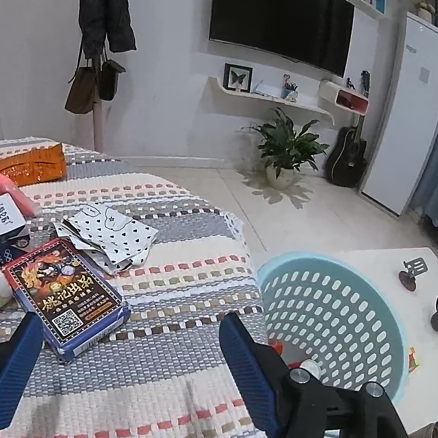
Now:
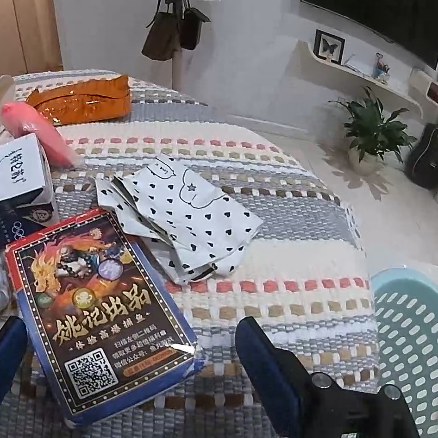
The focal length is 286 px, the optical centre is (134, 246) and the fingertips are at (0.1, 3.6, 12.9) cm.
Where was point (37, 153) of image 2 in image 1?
[15, 206]
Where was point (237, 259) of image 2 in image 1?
[144, 255]
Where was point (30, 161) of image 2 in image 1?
[12, 211]
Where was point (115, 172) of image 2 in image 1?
[63, 216]
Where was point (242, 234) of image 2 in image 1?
[145, 240]
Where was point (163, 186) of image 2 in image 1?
[93, 221]
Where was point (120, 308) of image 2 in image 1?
[77, 288]
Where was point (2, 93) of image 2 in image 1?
out of view
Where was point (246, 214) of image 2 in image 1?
[147, 228]
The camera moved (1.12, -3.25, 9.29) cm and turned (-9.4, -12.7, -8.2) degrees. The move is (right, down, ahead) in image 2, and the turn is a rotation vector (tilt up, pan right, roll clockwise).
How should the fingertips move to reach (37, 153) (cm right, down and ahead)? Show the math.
In image 1: (15, 206)
Lens distortion: too large to triangulate
Depth ≈ 14.2 cm
Right of the camera ≈ -5.2 cm
Down from the camera ≈ -5.0 cm
From the fingertips = (right, down, depth) - fingertips = (-5.2, -5.0, 14.2) - (0.1, 3.6, 12.9) = (-5.3, -8.6, 1.3) cm
Is that point where the fingertips would close? no
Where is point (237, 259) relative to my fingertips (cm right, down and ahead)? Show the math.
In image 1: (144, 255)
Lens distortion: small
With the camera's turn undone = (144, 255) rotated by (9.4, 12.7, 8.2) degrees = (211, 213)
Parallax in y = 213 - 259 = -46 px
Pixels from centre = 213 - 246 = -33 px
Depth = (focal length * move down - pixels from centre * move ahead) / parallax = (286 * (-3.25) - (-33) * 9.29) / (-46) = (-929.5 - (-306.57)) / (-46) = -622.93 / (-46) = 13.5 cm
Right of the camera ≈ 5.1 cm
Down from the camera ≈ 0.7 cm
From the fingertips = (right, down, depth) - fingertips = (5.1, 0.7, 13.5) - (0.1, 3.6, 12.9) = (5.0, -2.9, 0.6) cm
Is that point where the fingertips would close? no
